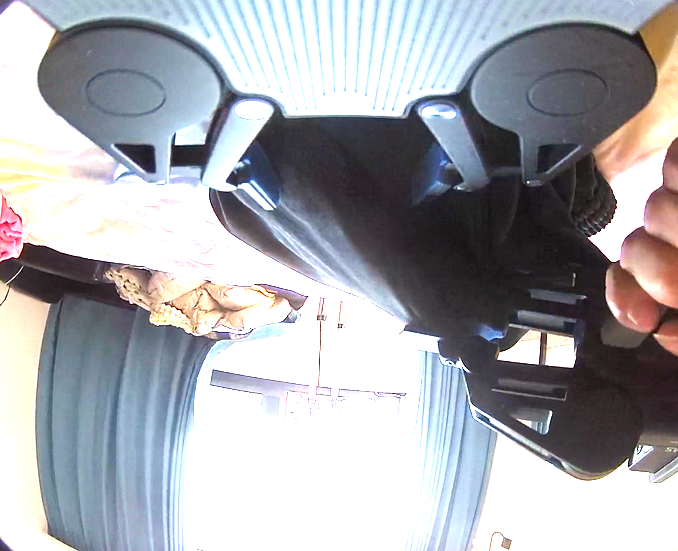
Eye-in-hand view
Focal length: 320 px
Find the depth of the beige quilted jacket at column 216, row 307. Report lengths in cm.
126
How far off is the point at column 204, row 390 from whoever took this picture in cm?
151
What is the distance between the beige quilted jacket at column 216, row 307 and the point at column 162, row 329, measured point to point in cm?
56
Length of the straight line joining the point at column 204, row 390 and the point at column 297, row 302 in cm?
73
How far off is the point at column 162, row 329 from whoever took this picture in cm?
152
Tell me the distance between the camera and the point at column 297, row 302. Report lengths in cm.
146
